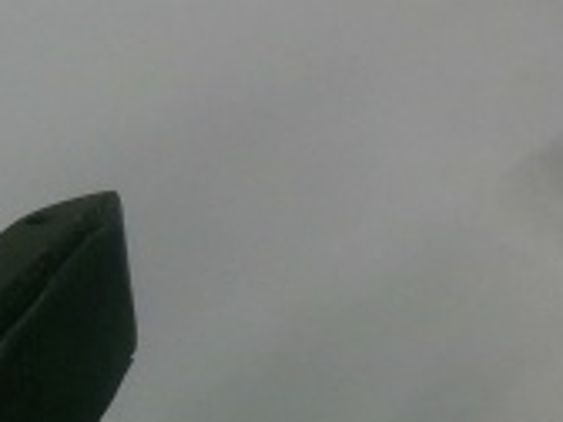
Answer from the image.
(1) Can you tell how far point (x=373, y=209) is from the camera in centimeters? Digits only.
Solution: 21.4
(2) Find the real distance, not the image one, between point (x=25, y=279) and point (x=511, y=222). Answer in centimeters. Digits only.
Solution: 16.7
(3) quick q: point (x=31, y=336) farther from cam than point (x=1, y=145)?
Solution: no
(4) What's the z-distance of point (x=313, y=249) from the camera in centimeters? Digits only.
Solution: 20.6
